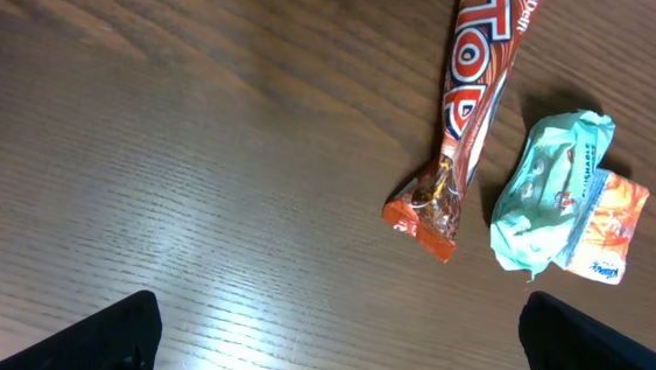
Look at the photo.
[INFO] lens-to-teal packet at (548, 183) distance: 0.24 m.
[INFO] distance camera to the spot at (275, 148): 0.24 m.
[INFO] the snack bar at (474, 90) camera distance: 0.21 m.
[INFO] range to the orange packet at (607, 230): 0.25 m.
[INFO] the teal packet at (548, 183) distance from the orange packet at (607, 230): 0.05 m.
